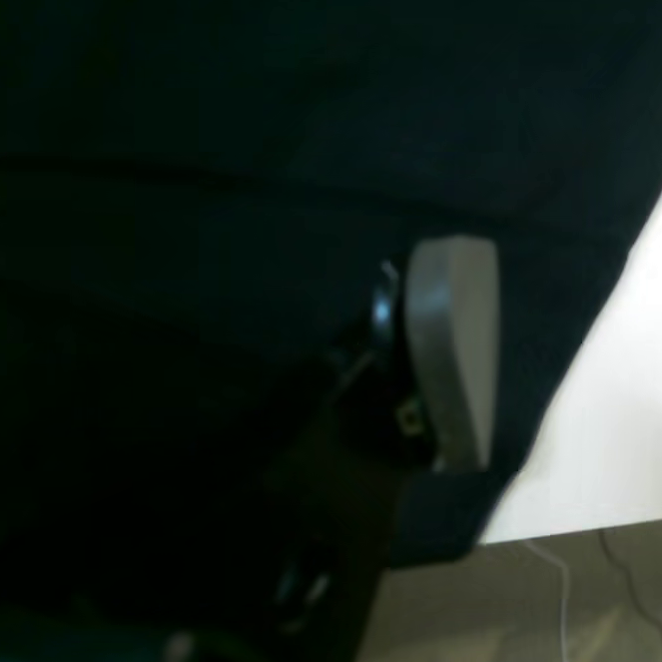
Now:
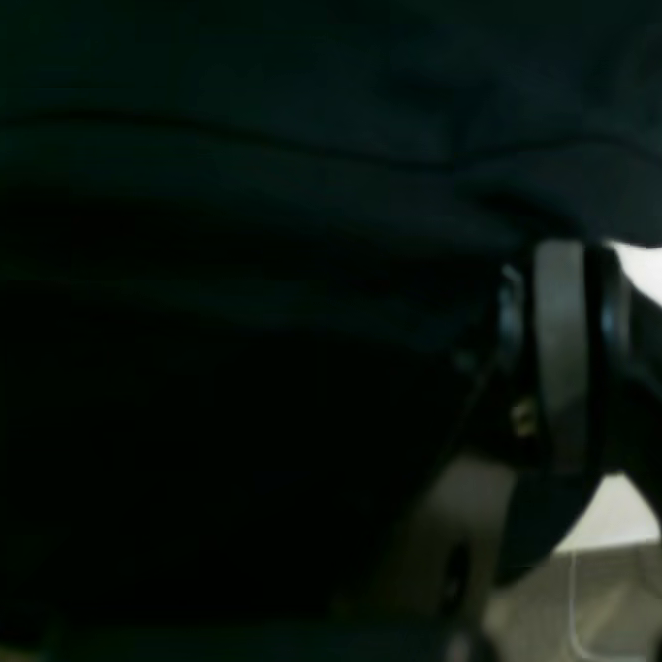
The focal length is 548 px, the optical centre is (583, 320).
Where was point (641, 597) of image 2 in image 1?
[636, 628]
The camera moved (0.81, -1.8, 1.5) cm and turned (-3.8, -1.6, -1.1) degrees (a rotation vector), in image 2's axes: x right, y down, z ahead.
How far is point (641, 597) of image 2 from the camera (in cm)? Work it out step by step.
In image 1: (636, 628)
Lens distortion: small
With the camera's turn undone = (636, 628) rotated by (3.8, 1.6, 1.1) degrees = (644, 584)
Disparity in y = 584 − 597 = -13 px
Pixels from centre = 584 − 320 = 264 px
Depth = (focal length × move down − pixels from centre × move ahead) ÷ disparity = (548 × (-1.8) − 264 × 1.5) ÷ (-13) = (-986.4 − 396) ÷ (-13) = -1382.4 ÷ (-13) = 106.3 cm
